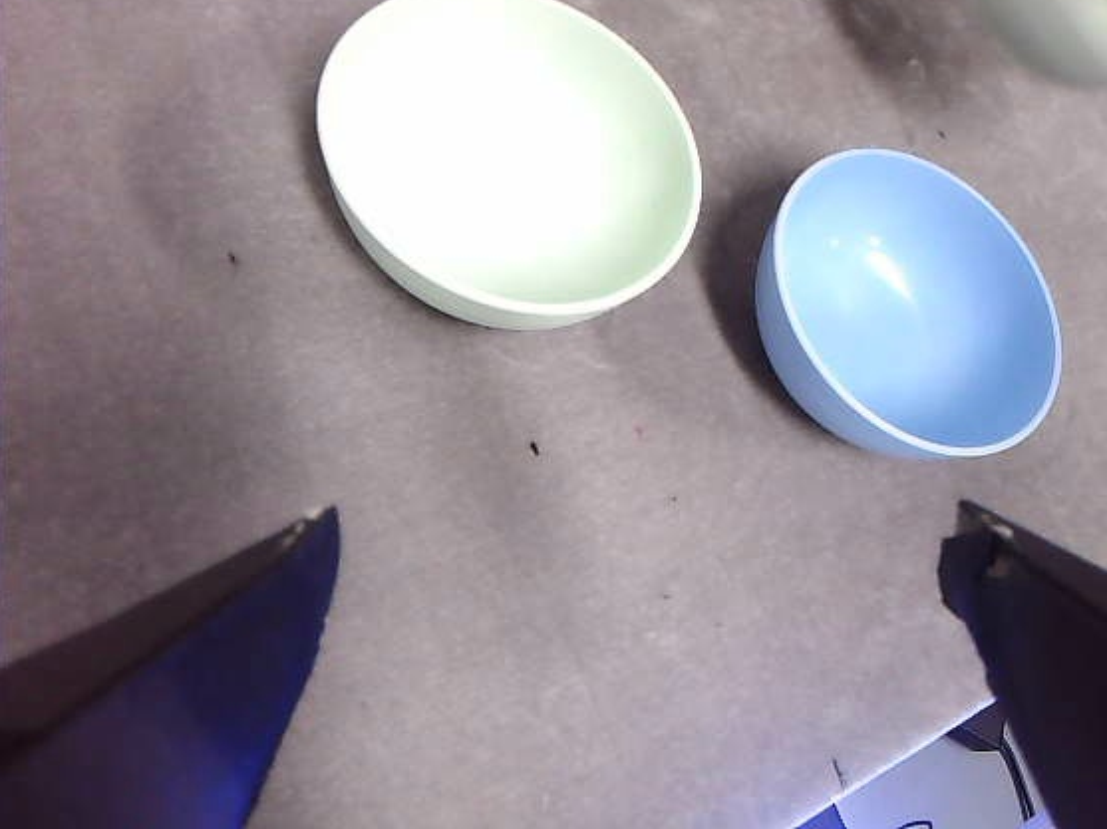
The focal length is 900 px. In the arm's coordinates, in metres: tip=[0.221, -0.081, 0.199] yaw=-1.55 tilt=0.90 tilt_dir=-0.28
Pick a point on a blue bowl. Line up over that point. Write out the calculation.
Blue bowl: at (903, 303)
Spot straight below the gripper: (442, 725)
Error right in the picture ≈ 0.191 m
Error up in the picture ≈ 0.185 m
Picture right, in the arm's axes = (cos(yaw), sin(yaw)) = (cos(-1.55), sin(-1.55)) = (0.021, -1.000)
Picture up, in the arm's axes = (-sin(yaw), cos(yaw)) = (1.000, 0.021)
Move = error right · picture right + error up · picture up = 0.191 · (0.021, -1.000) + 0.185 · (1.000, 0.021) = (0.189, -0.187) m
Goal = tip + move = (0.221, -0.081) + (0.189, -0.187) = (0.410, -0.268) m
Length of the move = √(0.189² + (-0.187)²) = 0.266 m
Already lined up (within 0.02 m)? 0.266 ≥ 0.02, so no
